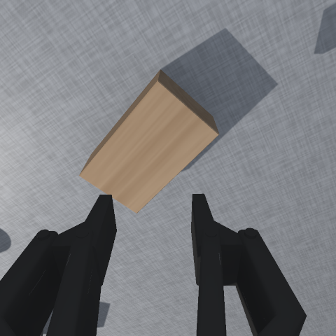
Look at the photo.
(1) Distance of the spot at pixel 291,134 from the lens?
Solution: Approx. 22.3 centimetres
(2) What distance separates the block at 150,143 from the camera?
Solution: Approx. 18.9 centimetres
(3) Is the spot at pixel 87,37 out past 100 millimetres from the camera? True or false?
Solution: True
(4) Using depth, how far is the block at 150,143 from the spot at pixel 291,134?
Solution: Approx. 11.9 centimetres
